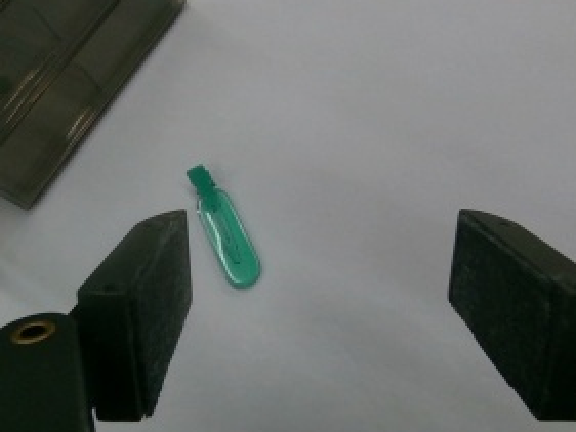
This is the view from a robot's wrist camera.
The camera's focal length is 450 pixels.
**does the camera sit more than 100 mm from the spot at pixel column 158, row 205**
yep

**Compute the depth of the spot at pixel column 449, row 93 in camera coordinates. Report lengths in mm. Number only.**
192

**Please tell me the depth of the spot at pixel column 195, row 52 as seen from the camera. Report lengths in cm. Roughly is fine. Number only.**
22

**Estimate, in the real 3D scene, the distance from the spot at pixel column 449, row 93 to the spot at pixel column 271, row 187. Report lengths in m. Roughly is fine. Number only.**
0.09

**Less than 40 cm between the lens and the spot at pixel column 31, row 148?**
yep

